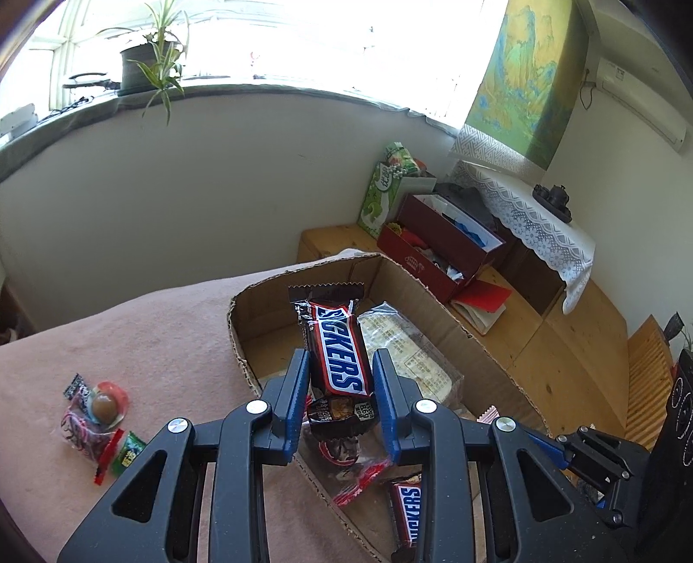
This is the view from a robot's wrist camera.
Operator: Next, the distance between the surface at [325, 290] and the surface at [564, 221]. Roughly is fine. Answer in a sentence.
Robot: The distance from the surface at [325, 290] to the surface at [564, 221] is 48 in.
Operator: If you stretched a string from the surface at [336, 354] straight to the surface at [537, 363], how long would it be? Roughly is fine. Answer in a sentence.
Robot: The distance separating the surface at [336, 354] and the surface at [537, 363] is roughly 33 in.
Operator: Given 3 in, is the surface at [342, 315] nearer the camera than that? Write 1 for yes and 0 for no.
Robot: 0
